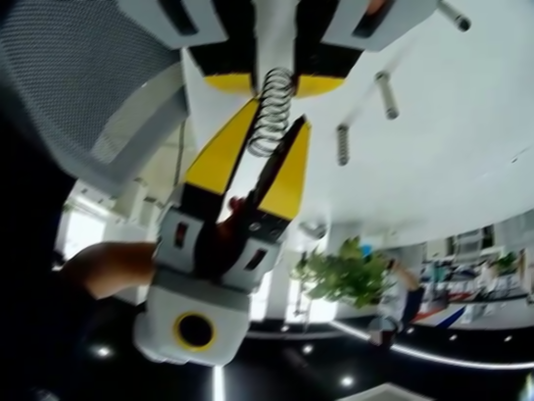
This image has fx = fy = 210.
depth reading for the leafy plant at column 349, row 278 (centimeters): 68.2
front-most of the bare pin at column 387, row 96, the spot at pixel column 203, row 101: bare pin at column 387, row 96
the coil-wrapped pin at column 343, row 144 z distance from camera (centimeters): 25.3
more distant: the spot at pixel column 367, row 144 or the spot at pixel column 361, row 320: spot at pixel column 361, row 320
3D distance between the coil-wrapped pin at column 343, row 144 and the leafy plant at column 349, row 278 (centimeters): 59.7
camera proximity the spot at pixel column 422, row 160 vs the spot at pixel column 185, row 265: spot at pixel column 185, row 265
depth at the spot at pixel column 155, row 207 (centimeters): 424.3
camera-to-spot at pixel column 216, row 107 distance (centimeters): 25.9
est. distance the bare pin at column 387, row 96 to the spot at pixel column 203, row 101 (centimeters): 22.6
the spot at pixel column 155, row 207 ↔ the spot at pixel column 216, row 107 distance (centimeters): 470.1
